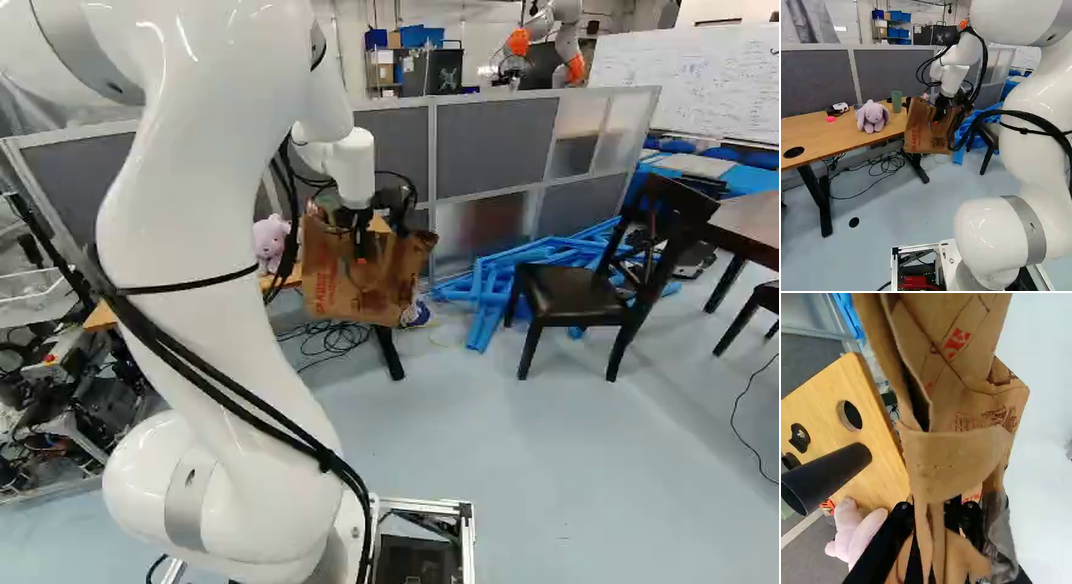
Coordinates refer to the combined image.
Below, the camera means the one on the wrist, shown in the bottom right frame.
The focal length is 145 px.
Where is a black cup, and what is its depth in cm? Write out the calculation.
Location: (823, 477)
Edge pixels: (817, 458), (834, 492)
Apparent span = √((834 − 817)² + (492 − 458)²) = 38 px
Real span ≈ 7.5 cm
Depth = focal length × real span ÷ apparent span = 145 × 7.5 ÷ 38 = 28.6 cm
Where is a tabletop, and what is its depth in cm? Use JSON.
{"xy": [880, 469], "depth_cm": 39.0}
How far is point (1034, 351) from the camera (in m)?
0.702
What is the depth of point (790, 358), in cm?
67.5
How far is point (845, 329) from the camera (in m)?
0.925
